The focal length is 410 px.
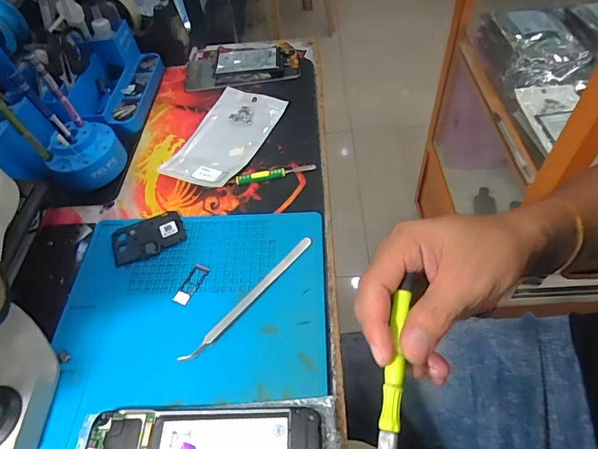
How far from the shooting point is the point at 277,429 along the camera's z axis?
0.289 m

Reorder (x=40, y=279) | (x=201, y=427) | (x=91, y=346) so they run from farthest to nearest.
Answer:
(x=40, y=279) → (x=91, y=346) → (x=201, y=427)

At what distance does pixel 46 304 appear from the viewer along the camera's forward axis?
374 millimetres

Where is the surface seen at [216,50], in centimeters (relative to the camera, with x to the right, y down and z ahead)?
(-12.3, -26.0, 59.8)

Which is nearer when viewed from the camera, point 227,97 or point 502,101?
point 227,97

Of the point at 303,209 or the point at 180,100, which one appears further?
the point at 180,100

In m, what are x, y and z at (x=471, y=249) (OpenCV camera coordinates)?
(0.102, 0.014, 0.247)

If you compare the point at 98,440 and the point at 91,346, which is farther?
the point at 91,346

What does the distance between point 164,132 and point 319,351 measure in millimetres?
327

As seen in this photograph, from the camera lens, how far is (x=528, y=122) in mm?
611

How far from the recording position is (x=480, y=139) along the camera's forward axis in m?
0.909

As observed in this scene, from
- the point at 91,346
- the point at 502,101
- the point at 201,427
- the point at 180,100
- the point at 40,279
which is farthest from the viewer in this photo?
the point at 502,101

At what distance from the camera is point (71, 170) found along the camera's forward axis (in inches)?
16.64

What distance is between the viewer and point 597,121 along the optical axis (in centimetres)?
40.9

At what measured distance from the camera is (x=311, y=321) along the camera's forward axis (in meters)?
0.350

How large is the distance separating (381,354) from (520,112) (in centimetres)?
54.9

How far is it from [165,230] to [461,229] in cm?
27.9

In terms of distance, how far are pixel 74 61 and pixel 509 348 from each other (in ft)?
1.933

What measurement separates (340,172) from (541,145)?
2.938 feet

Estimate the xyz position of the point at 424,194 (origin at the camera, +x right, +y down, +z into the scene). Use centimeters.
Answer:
(35.2, -8.6, 115.9)

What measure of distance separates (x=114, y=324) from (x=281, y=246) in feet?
0.524

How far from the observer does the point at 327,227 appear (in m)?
0.407

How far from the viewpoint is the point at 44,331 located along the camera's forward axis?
0.357 meters
